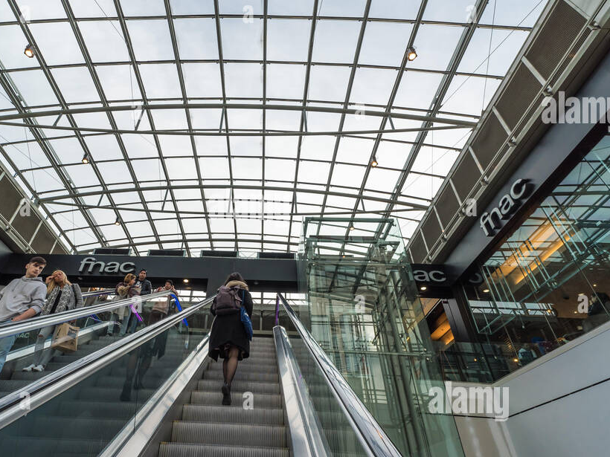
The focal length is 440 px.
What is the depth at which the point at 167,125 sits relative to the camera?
16.1 meters

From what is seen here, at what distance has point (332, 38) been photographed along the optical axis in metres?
13.6

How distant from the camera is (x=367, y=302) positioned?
8.03 meters

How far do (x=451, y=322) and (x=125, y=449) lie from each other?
42.9 feet

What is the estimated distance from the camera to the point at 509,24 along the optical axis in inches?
494

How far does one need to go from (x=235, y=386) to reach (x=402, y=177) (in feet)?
44.3

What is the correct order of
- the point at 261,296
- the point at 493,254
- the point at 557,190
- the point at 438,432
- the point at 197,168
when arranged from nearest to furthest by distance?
1. the point at 438,432
2. the point at 557,190
3. the point at 493,254
4. the point at 197,168
5. the point at 261,296

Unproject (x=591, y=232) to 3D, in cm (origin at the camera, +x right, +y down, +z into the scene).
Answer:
(541, 10, 928)

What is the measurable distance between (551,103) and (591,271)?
336cm

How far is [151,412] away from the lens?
3907mm

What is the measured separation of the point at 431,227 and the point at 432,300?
3242 millimetres

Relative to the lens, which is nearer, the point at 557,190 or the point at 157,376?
the point at 157,376

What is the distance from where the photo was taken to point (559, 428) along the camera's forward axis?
9219mm

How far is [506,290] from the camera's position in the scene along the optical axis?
1189 centimetres

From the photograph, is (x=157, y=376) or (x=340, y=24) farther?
(x=340, y=24)

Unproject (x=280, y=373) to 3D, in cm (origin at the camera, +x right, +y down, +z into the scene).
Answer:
(-37, 203, 608)

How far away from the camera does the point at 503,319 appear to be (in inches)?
477

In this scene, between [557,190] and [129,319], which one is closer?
[129,319]

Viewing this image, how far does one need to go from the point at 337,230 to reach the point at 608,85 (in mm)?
5300

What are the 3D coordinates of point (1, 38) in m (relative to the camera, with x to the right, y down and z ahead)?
(-8.87, -5.55, 11.98)

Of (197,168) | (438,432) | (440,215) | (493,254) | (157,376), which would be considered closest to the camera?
(157,376)

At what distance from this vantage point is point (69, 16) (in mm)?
12021

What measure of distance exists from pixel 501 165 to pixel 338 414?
944 centimetres
